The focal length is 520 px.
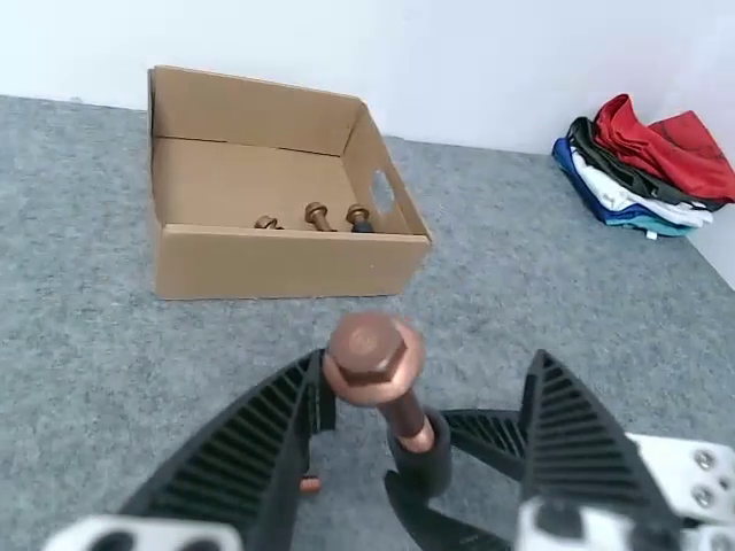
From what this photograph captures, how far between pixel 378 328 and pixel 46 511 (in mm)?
230

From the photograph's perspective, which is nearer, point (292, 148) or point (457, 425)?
point (457, 425)

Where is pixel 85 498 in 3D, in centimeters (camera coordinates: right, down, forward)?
(-14.1, 11.2, 26.0)

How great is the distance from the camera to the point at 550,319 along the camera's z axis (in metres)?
0.480

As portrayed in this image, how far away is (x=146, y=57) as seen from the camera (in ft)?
1.454

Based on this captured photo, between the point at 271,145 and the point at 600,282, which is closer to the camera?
the point at 271,145

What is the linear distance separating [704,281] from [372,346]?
25.92 inches

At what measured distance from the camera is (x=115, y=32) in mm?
420

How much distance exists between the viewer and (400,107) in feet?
1.871

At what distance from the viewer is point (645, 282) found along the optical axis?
58.1 cm

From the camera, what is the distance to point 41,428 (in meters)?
0.273

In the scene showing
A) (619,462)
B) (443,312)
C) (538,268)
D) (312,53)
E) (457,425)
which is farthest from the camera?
(538,268)

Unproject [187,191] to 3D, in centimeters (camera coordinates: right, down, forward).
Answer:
(-14.5, -6.9, 42.2)

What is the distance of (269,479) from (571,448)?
0.053m

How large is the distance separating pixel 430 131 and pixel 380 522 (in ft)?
1.460

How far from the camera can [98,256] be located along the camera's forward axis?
35.6cm

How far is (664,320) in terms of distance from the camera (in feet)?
1.788
